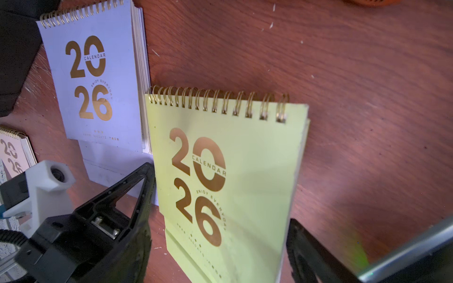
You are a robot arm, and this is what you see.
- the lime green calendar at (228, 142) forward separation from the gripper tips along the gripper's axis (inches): 1.0
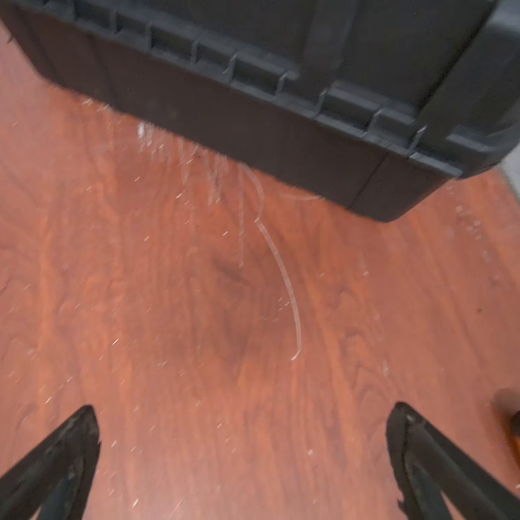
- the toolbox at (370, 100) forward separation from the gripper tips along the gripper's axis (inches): 4.9
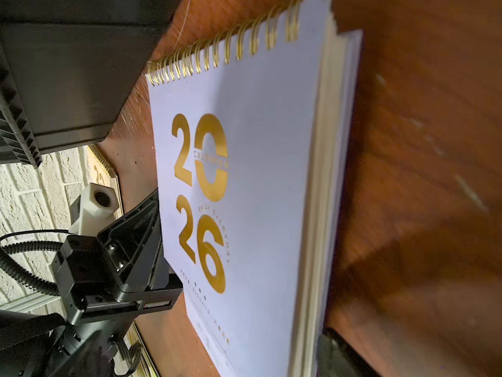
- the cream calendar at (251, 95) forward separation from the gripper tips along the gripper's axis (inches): 1.5
